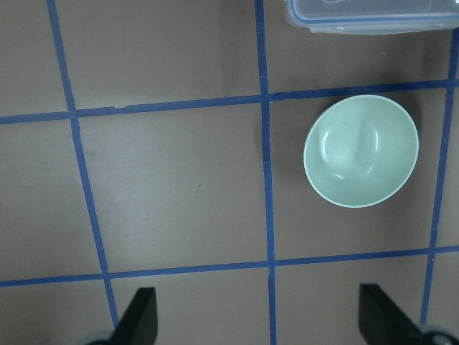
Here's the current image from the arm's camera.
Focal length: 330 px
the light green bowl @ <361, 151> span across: 130 mm
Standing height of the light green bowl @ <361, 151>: 53 mm
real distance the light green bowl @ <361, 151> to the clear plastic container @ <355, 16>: 175 mm
